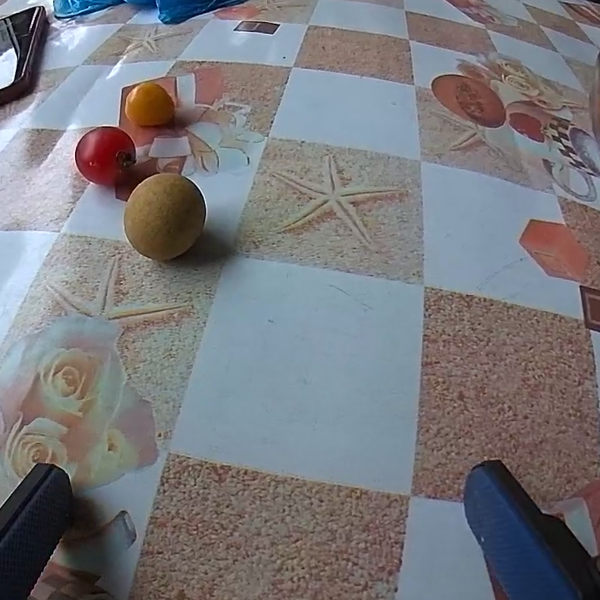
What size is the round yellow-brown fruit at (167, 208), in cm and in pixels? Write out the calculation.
Physical span: about 2.7 cm
Edges: (146, 256), (182, 177)
Span in the image = sqrt((182 - 146)^2 + (256 - 177)^2) = 87 px
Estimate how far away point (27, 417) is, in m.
0.121
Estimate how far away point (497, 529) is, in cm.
8.8
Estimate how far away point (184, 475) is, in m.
0.114
